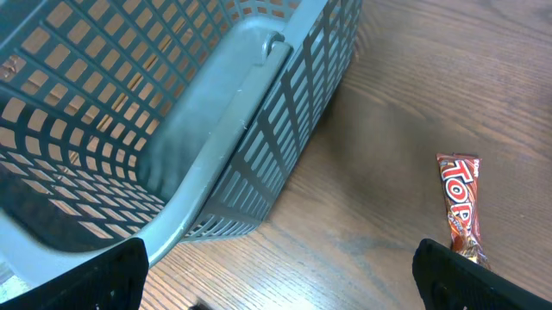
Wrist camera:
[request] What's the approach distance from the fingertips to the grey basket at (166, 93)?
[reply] 14.6 inches
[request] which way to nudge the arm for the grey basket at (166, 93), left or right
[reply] left
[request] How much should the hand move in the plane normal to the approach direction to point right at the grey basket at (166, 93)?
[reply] left by 7.0 inches, then down by 1.4 inches
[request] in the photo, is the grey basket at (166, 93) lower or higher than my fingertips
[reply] higher
